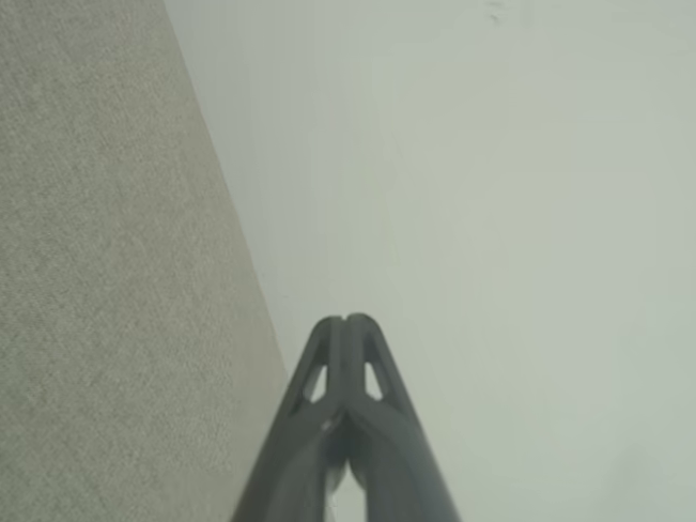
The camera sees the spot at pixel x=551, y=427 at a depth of 82.2 cm.
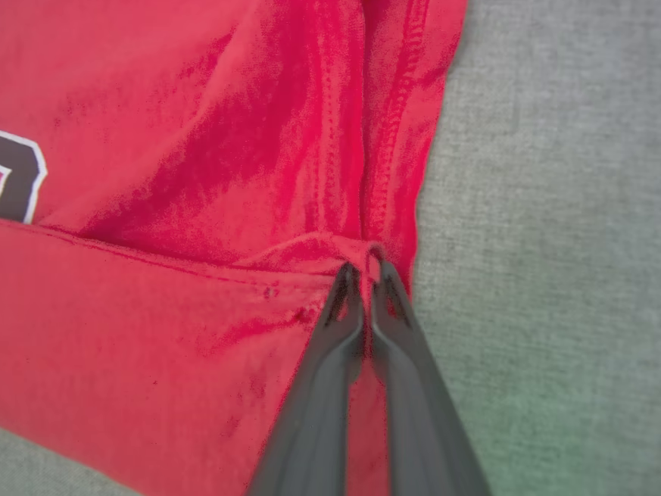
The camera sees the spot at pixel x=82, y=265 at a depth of 13.1 cm.
